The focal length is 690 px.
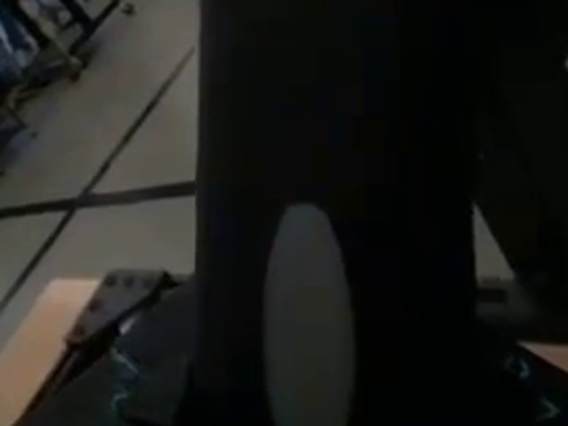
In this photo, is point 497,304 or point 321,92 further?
point 497,304

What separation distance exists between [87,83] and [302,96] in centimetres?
377.4

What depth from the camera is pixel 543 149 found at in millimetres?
245

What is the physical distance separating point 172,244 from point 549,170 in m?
1.894

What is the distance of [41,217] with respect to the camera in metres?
2.748

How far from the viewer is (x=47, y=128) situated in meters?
3.476

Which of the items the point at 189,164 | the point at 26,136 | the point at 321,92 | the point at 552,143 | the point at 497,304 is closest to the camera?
the point at 321,92

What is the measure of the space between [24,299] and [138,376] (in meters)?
2.483

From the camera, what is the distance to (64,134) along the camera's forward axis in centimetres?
325.8

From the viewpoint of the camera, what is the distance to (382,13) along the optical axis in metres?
0.069

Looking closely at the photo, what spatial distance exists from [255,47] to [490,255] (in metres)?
0.252

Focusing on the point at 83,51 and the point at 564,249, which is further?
the point at 83,51

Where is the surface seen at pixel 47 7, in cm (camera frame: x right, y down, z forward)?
(-138.2, -119.9, 386.3)

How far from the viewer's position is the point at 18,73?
152.15 inches

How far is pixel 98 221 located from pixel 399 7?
2.494m

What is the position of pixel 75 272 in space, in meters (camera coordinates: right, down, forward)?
(-0.708, 0.199, 2.306)

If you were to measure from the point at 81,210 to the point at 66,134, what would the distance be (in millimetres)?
786

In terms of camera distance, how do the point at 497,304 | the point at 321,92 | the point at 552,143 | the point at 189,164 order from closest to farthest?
the point at 321,92 → the point at 552,143 → the point at 497,304 → the point at 189,164

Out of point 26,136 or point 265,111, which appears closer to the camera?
point 265,111

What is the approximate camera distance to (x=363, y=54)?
6.9cm

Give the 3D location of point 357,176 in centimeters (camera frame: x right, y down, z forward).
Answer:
(0.7, -0.4, 7.1)

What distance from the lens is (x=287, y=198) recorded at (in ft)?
0.235

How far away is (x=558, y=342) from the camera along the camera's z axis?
28.6 cm
